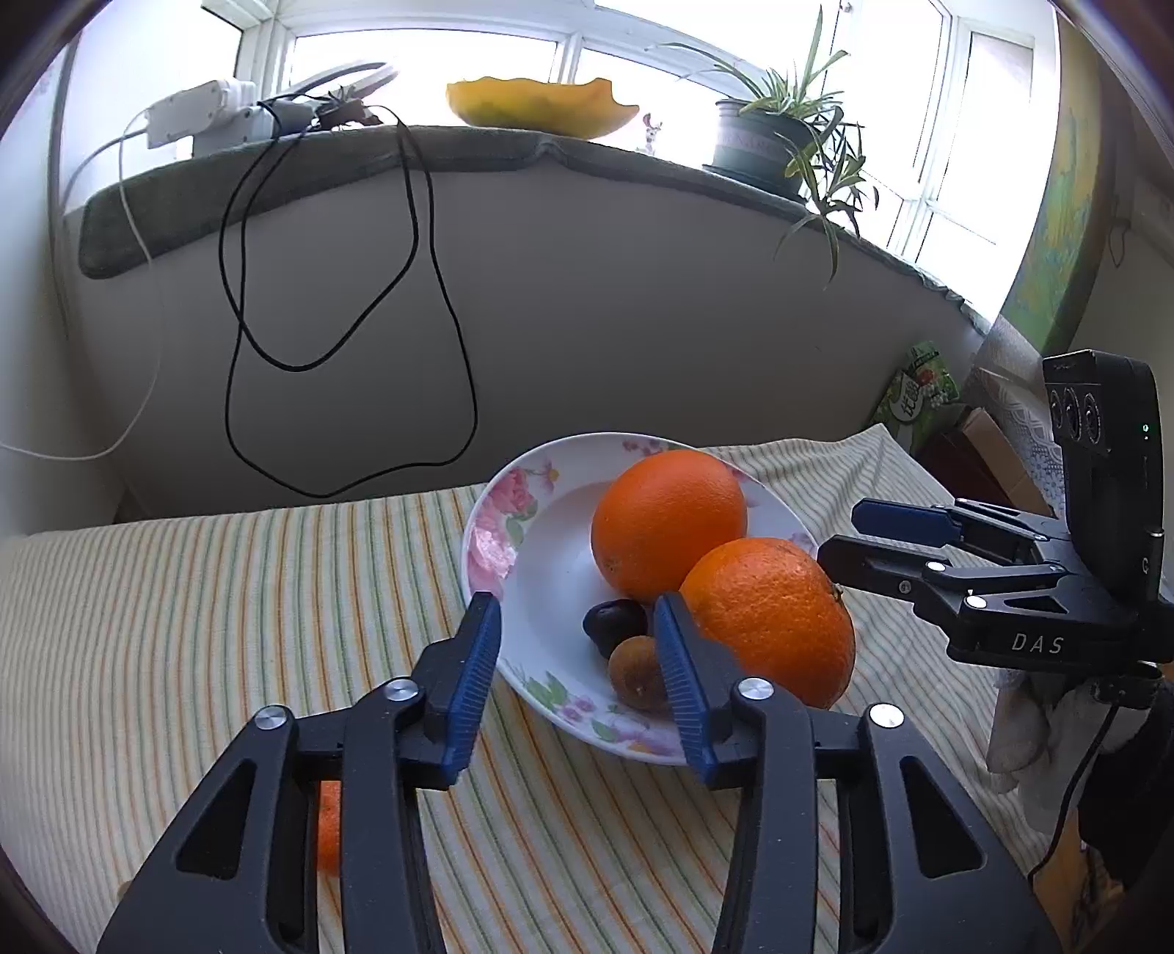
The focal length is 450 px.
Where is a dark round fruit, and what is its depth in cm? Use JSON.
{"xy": [613, 624], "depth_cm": 17.4}
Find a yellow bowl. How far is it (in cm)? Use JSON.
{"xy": [540, 107], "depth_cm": 28.4}
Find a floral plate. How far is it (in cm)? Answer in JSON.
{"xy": [514, 580], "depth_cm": 18.7}
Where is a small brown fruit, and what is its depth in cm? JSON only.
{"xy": [637, 672], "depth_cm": 15.1}
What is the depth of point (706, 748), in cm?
6.5
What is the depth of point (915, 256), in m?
1.410
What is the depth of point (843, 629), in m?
0.120
